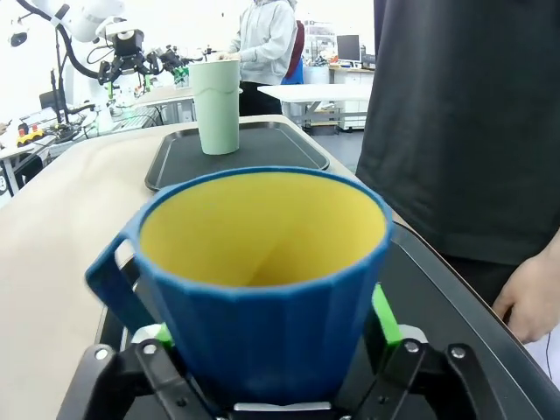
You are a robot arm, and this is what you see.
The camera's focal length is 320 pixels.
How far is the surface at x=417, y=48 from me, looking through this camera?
~298 millimetres
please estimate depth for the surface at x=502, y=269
~273 millimetres
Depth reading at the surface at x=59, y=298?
~228 millimetres
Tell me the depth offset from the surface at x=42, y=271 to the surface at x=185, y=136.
~401 millimetres
